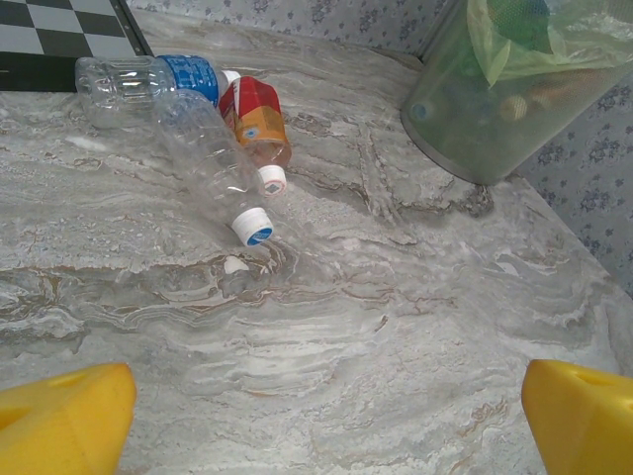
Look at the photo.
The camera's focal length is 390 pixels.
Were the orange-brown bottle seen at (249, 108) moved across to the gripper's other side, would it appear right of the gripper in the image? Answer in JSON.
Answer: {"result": "yes"}
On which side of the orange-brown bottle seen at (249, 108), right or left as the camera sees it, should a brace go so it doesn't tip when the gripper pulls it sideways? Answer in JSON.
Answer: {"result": "right"}
